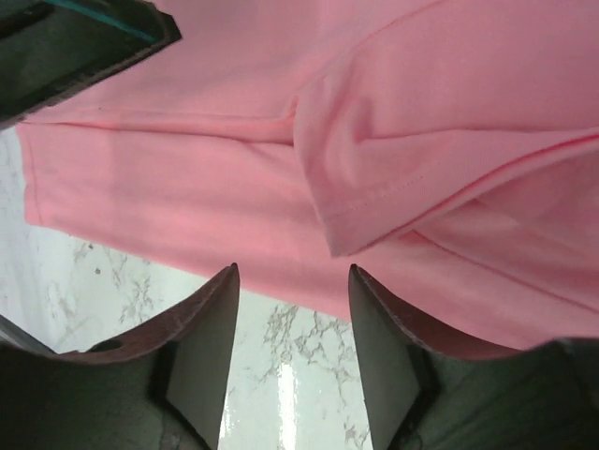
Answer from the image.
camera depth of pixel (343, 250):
16.7cm
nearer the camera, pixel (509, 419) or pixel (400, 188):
pixel (509, 419)
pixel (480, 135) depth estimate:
14.4cm
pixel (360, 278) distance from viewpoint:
13.1cm
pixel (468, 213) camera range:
15.4cm
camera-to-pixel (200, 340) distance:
9.2cm
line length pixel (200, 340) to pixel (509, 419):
7.0cm
